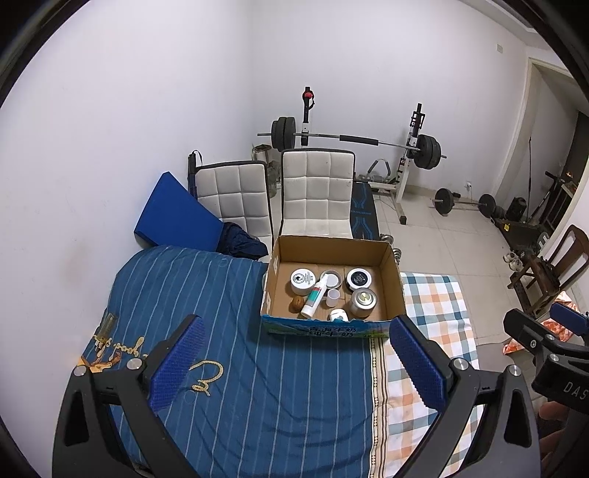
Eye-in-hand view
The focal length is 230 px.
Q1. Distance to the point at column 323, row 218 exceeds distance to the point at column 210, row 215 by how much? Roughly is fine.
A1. About 1 foot

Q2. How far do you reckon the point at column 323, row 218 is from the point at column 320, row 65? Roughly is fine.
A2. About 5 feet

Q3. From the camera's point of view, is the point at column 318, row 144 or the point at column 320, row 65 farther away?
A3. The point at column 318, row 144

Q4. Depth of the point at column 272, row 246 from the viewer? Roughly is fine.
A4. About 4 feet

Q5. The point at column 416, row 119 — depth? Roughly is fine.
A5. About 5 feet

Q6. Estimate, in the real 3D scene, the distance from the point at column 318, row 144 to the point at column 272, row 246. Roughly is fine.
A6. About 4 feet

